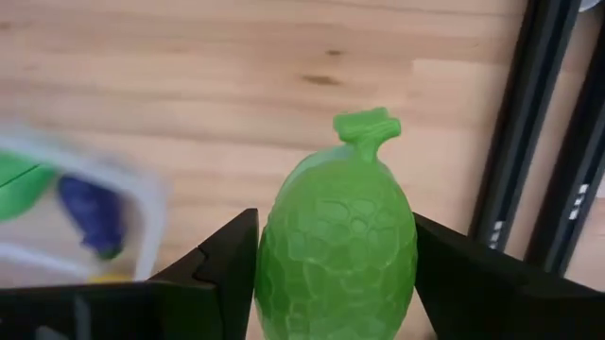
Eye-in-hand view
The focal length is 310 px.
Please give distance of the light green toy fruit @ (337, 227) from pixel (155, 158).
Taking depth into account, the light green toy fruit @ (337, 227) and pixel (155, 158) are 0.202 m apart.
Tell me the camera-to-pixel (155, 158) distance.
Pixel (155, 158) sits 0.239 m from the camera.
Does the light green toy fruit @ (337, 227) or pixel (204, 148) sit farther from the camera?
Of the two, the light green toy fruit @ (337, 227) and pixel (204, 148), the farther is pixel (204, 148).
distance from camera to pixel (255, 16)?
Pixel (255, 16) appears at a camera distance of 0.213 m.
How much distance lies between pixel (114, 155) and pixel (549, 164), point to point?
The segment joining pixel (114, 155) and pixel (549, 164) has a length of 0.337 m.
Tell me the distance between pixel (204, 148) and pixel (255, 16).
Taking depth into account, pixel (204, 148) and pixel (255, 16) are 0.103 m apart.
